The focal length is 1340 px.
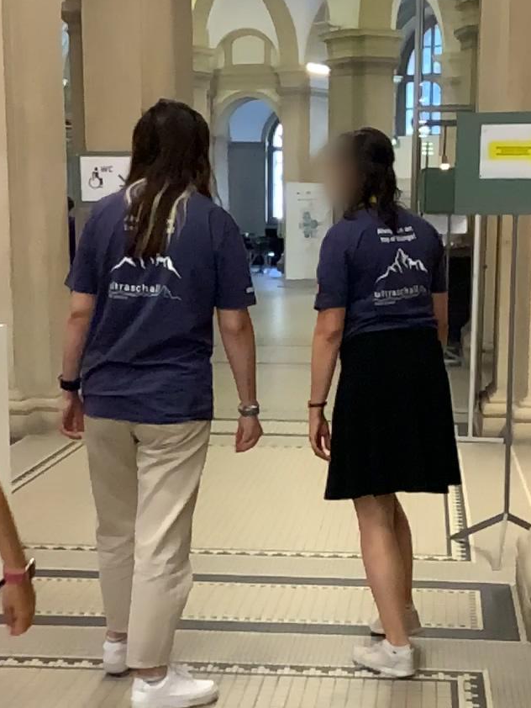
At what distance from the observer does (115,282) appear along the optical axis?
12.1ft

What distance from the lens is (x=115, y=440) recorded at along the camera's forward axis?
367 centimetres

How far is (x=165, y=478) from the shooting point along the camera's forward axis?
3813mm

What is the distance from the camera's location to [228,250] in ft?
12.3

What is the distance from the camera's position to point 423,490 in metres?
4.08

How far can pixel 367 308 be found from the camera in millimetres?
4091

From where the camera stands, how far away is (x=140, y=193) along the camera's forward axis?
373 centimetres

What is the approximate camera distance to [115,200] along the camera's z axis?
374 cm

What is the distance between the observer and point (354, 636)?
14.6 ft
